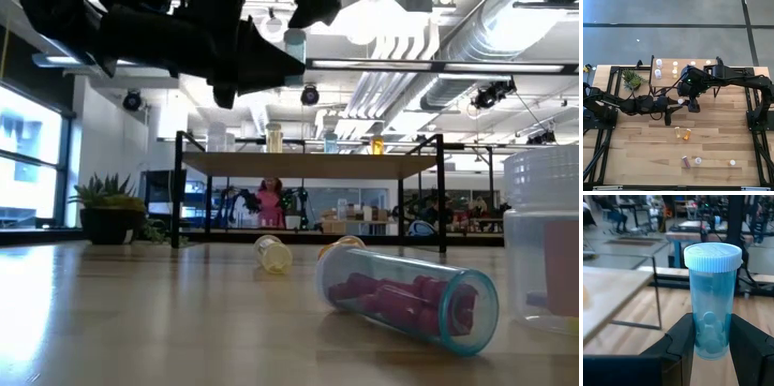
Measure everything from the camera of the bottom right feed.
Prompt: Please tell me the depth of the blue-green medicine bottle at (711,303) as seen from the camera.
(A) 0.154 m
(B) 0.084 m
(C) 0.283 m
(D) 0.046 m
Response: B

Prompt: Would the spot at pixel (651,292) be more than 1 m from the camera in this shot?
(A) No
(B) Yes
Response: A

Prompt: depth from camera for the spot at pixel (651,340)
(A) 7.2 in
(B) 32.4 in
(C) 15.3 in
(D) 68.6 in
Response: C

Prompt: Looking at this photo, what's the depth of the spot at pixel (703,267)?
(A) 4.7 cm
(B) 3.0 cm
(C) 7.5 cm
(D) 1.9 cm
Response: C

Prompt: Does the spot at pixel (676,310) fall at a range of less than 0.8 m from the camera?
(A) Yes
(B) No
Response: A

